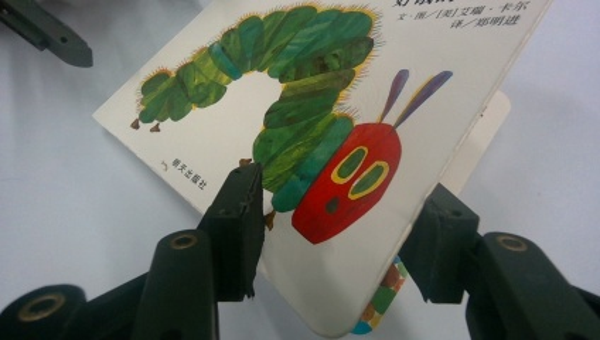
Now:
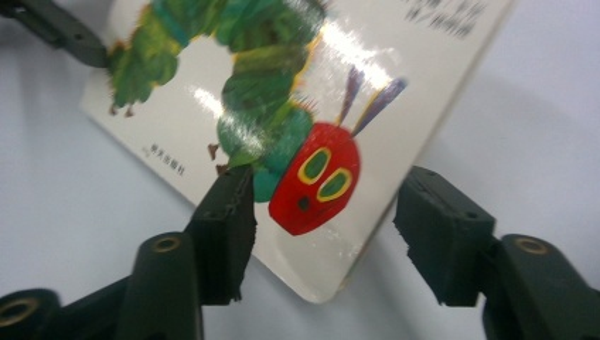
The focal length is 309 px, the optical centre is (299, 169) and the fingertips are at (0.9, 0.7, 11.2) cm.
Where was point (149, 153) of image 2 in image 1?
[168, 167]
